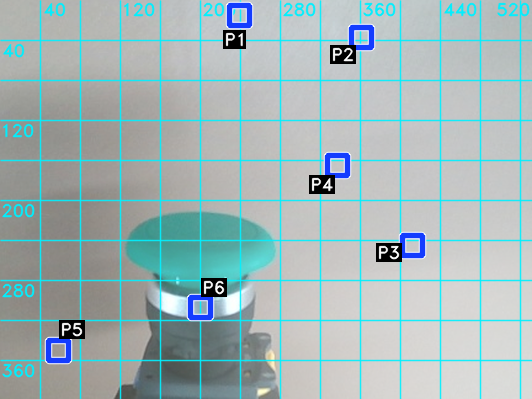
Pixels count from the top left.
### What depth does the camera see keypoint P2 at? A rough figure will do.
Roughly 25 centimetres.

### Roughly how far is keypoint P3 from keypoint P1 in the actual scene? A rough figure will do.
Roughly 16 centimetres.

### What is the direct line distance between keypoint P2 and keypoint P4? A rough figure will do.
Roughly 7 centimetres.

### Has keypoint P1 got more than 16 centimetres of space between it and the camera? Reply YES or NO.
YES.

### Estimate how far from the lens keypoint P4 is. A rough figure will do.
Roughly 27 centimetres.

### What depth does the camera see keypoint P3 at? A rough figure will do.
Roughly 29 centimetres.

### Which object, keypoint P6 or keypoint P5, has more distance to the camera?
Keypoint P5.

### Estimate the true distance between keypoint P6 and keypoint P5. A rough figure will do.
Roughly 20 centimetres.

